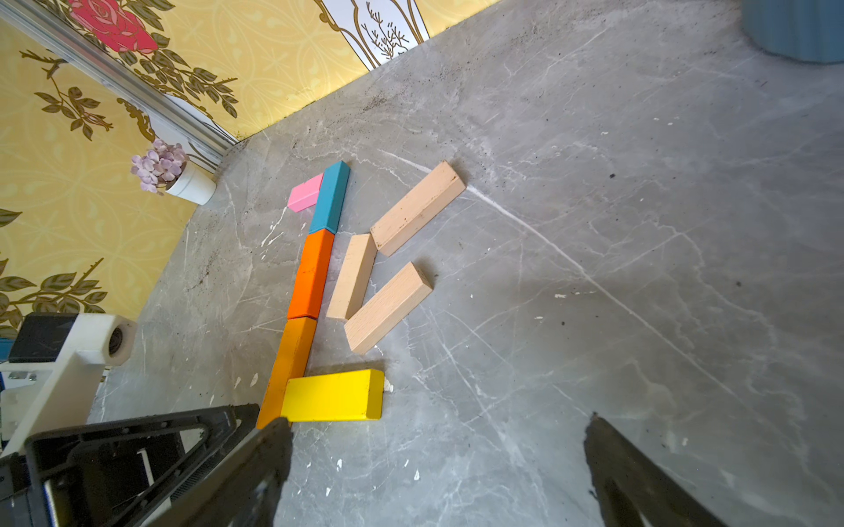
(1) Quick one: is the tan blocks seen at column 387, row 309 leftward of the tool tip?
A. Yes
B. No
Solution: A
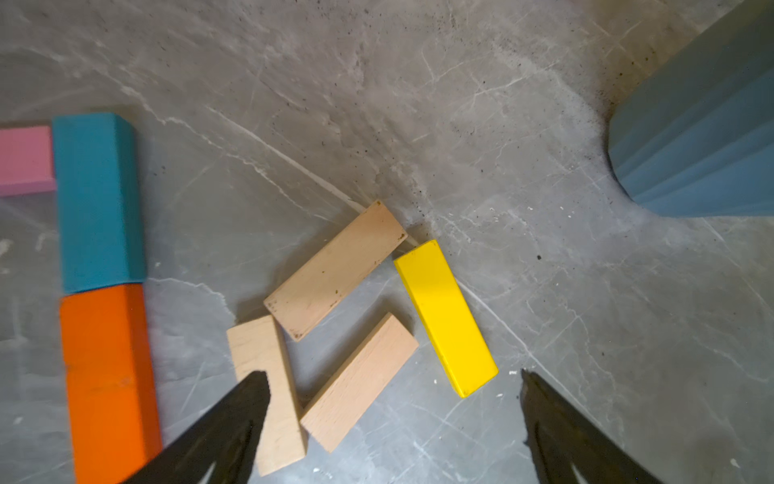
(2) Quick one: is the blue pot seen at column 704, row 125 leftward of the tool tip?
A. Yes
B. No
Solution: B
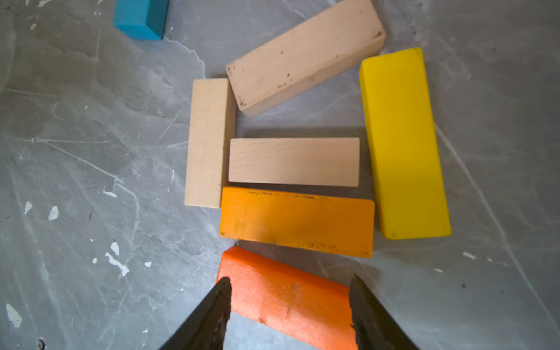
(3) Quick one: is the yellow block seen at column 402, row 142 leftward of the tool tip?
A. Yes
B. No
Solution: B
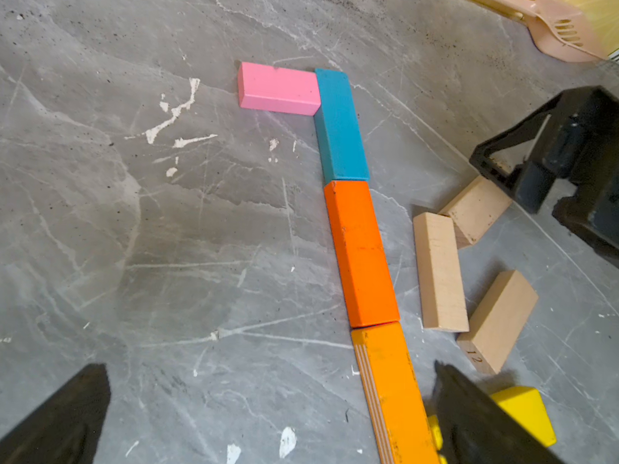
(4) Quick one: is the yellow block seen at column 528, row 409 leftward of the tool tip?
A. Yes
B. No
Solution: B
